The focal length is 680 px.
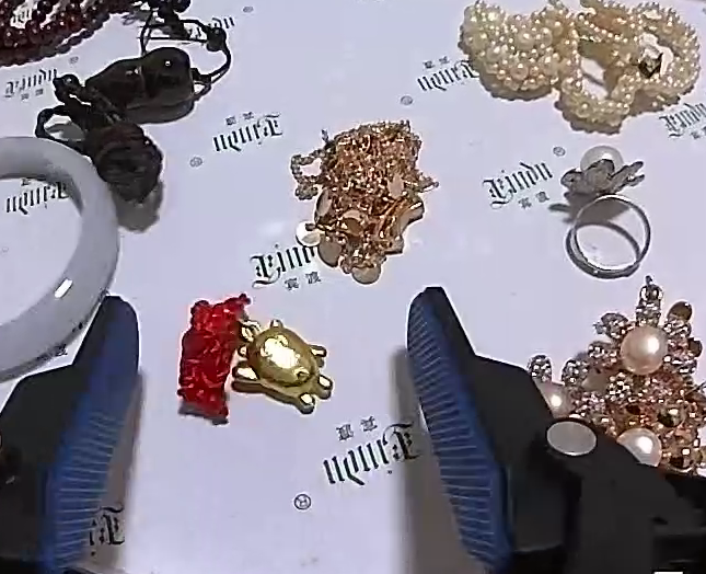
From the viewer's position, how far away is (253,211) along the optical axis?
160 mm

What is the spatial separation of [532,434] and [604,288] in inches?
2.78

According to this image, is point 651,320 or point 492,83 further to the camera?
point 492,83

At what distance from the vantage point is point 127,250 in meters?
0.15

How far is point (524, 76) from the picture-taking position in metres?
0.17

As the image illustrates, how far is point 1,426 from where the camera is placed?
0.08 meters

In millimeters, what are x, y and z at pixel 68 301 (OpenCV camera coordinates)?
(-64, 5, 143)

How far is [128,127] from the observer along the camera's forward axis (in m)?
0.16

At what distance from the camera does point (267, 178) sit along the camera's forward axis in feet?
0.54

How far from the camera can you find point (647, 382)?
0.12 metres

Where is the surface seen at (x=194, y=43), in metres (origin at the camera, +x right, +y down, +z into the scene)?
(-0.049, -0.074, 0.192)

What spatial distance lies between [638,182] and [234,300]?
103 mm

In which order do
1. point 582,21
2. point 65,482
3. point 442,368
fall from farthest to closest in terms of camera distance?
point 582,21
point 442,368
point 65,482

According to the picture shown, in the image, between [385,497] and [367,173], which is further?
[367,173]

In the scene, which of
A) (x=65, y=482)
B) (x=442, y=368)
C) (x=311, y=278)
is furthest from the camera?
(x=311, y=278)

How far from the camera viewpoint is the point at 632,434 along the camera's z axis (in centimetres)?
11.4

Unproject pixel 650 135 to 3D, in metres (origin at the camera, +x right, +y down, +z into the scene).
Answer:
(0.083, -0.038, 0.169)

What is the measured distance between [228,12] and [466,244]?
4.40 inches

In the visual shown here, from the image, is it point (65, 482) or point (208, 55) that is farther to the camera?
point (208, 55)

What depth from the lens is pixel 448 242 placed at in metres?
0.15

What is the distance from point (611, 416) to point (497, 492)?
1.93 inches

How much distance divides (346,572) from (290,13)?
16.2 centimetres

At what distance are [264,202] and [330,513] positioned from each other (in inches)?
3.00
